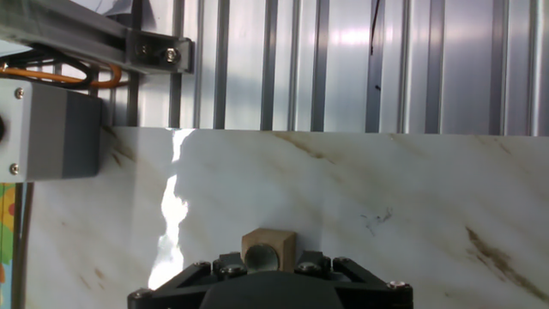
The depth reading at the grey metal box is 28.6 centimetres.
